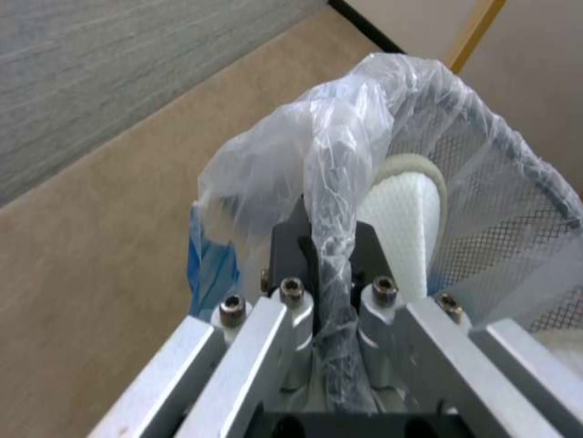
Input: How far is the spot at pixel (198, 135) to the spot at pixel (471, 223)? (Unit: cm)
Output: 59.0
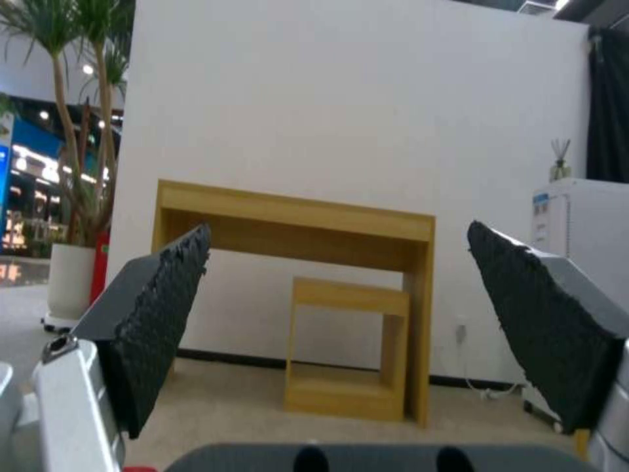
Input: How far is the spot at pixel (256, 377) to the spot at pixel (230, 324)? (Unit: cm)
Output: 35.0
